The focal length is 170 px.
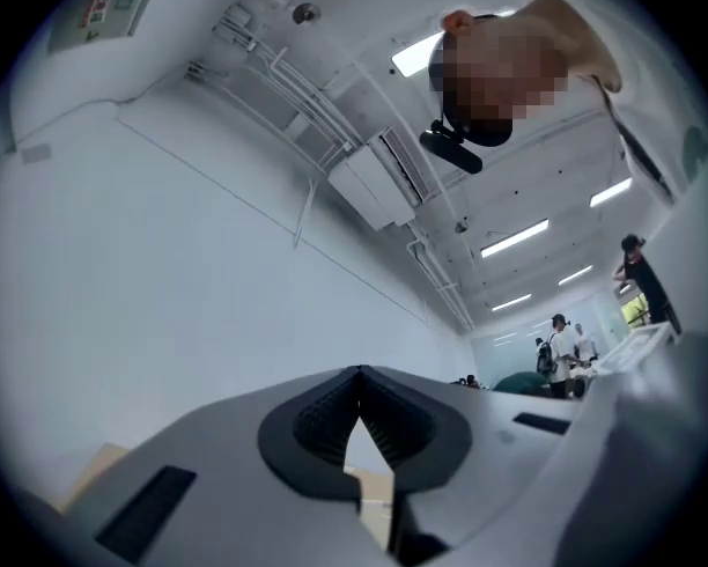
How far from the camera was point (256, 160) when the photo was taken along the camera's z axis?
3.780ft

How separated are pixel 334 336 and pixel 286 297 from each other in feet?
1.448

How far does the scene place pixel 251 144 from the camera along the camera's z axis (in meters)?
1.148

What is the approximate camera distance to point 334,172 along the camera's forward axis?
152.7cm

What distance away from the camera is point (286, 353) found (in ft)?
2.910

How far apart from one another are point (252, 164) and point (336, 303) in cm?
130.4

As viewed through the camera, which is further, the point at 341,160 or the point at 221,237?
the point at 341,160

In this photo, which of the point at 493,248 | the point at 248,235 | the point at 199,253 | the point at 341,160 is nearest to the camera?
the point at 199,253

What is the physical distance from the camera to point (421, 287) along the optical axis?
10.916ft

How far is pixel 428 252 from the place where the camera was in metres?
2.323

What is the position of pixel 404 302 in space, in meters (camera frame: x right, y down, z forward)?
(0.707, 0.270, 2.401)

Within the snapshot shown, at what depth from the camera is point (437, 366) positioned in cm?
263.1

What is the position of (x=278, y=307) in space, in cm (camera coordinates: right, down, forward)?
(-43.6, 13.7, 95.7)

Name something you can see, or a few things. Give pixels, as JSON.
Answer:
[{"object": "person", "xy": [560, 355]}]

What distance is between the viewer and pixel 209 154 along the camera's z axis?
83.0 cm

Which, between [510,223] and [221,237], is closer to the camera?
[221,237]

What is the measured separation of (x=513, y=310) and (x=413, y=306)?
14.875 ft

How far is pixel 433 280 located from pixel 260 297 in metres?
2.695
